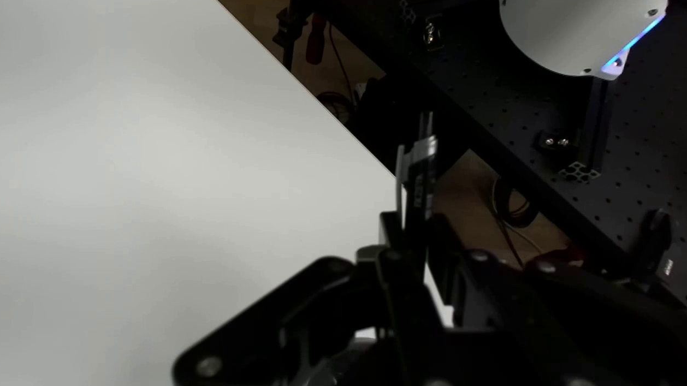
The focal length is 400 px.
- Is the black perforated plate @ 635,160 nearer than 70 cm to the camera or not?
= yes
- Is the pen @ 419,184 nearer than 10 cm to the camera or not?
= no
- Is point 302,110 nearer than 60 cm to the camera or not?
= yes
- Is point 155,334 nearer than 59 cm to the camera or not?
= yes
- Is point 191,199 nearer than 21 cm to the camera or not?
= no
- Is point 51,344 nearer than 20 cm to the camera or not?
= no
